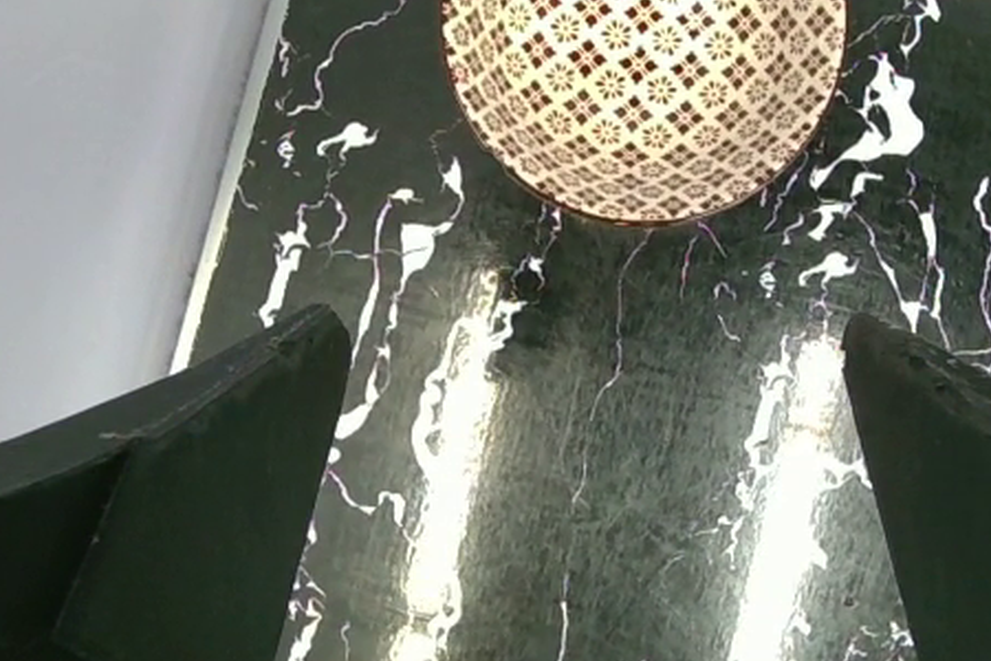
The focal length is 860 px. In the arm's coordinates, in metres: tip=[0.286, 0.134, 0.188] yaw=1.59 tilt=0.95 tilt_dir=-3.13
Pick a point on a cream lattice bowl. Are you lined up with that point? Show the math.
Cream lattice bowl: at (646, 5)
Spot straight below the gripper: (599, 306)
Offset right in the image ≈ 0.013 m
Offset up in the image ≈ 0.087 m
Image right, in the arm's axes = (cos(yaw), sin(yaw)) = (cos(1.59), sin(1.59)) = (-0.019, 1.000)
Image up, in the arm's axes = (-sin(yaw), cos(yaw)) = (-1.000, -0.019)
Move = offset right × image right + offset up × image up = 0.013 × (-0.019, 1.000) + 0.087 × (-1.000, -0.019) = (-0.087, 0.011) m
New position = tip + move = (0.286, 0.134) + (-0.087, 0.011) = (0.199, 0.145) m
Distance to move = √((-0.087)² + 0.011²) = 0.088 m
Lined up (within 0.02 m)? 0.088 ≥ 0.02, so no
